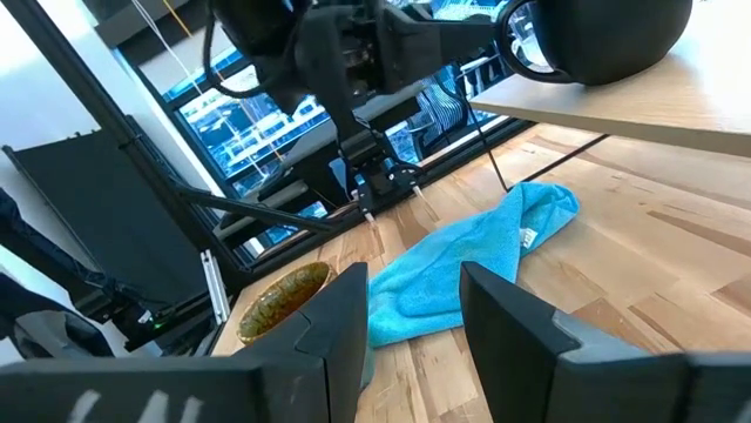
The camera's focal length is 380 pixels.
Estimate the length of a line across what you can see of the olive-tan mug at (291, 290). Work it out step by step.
Physical size: about 10.1 cm
Edge pixels: (237, 331), (327, 264)
Size in the image = sqrt((327 - 237)^2 + (331 - 264)^2) = 112 px
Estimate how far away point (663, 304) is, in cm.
28.5
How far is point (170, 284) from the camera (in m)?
3.008
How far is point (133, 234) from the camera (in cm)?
293.4
